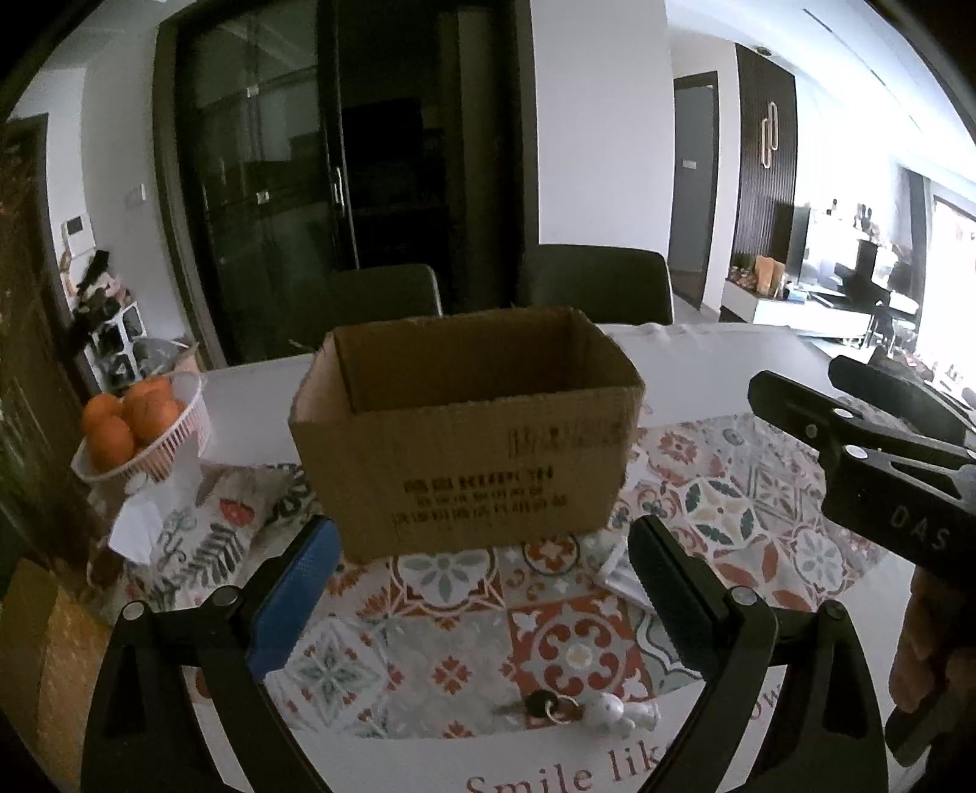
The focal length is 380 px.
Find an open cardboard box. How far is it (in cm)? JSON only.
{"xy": [470, 440], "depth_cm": 22.8}
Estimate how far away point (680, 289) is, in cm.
303.1
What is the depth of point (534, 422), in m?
0.225
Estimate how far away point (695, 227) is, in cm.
256.1
